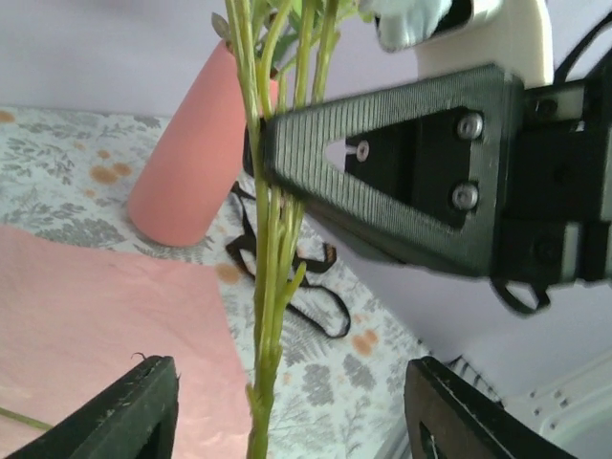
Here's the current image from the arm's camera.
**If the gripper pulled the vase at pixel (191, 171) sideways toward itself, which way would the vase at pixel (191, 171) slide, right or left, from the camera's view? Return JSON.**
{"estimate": "right"}

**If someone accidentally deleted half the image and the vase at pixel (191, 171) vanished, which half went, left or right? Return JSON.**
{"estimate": "left"}

